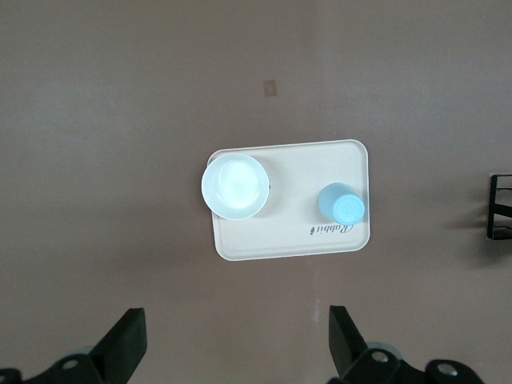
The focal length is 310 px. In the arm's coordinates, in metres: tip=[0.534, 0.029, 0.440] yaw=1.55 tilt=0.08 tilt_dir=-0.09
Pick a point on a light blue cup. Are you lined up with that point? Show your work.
Light blue cup: at (340, 204)
Where the gripper would land: (254, 191)
Gap right in the picture ~ 0.144 m
Gap up in the picture ~ -0.014 m
Picture right, in the arm's axes = (cos(yaw), sin(yaw)) = (cos(1.55), sin(1.55)) = (0.021, 1.000)
Picture up, in the arm's axes = (-sin(yaw), cos(yaw)) = (-1.000, 0.021)
Move = gap right * picture right + gap up * picture up = 0.144 * (0.021, 1.000) + (-0.014) * (-1.000, 0.021) = (0.017, 0.144) m
Goal = tip + move = (0.534, 0.029) + (0.017, 0.144) = (0.551, 0.173) m
Distance to move = sqrt(0.017**2 + 0.144**2) = 0.145 m
Lined up (within 0.02 m)? 0.145 >= 0.02, so no
